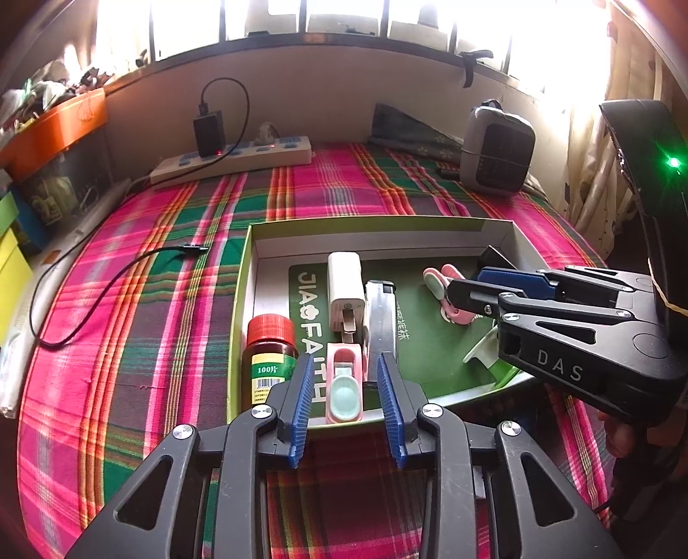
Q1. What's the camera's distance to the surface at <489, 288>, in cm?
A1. Depth: 13.1 cm.

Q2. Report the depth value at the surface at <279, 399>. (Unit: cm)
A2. Roughly 8.6 cm from the viewpoint.

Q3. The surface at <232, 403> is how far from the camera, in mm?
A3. 101 mm from the camera.

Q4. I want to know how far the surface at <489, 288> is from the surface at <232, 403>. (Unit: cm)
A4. I get 14.1 cm.

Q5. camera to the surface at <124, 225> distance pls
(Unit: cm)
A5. About 24.8 cm from the camera.

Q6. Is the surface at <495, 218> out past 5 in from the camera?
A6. Yes.

